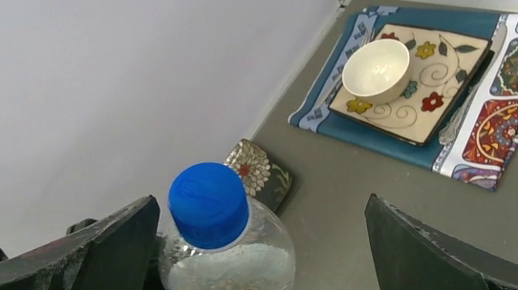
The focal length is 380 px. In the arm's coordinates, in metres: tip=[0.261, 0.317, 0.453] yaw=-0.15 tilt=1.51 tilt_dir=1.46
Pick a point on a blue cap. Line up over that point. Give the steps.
Blue cap: pixel (206, 197)
Where the gripper would land: (261, 203)
Gap right in the image ≈ -0.012 m
Gap up in the image ≈ -0.003 m
Image right, in the arm's axes = (cos(yaw), sin(yaw)) = (cos(-0.15), sin(-0.15)) = (0.989, -0.149)
Image up, in the arm's axes = (-sin(yaw), cos(yaw)) = (0.149, 0.989)
Move = gap right * image right + gap up * image up = -0.012 * (0.989, -0.149) + (-0.003) * (0.149, 0.989) = (-0.012, -0.001) m
Target = tip + move = (0.261, 0.317) + (-0.012, -0.001) = (0.249, 0.316) m
Length of the move = sqrt((-0.012)^2 + (-0.001)^2) = 0.012 m
Lined up before the move (within 0.02 m)? 0.012 < 0.02, so yes
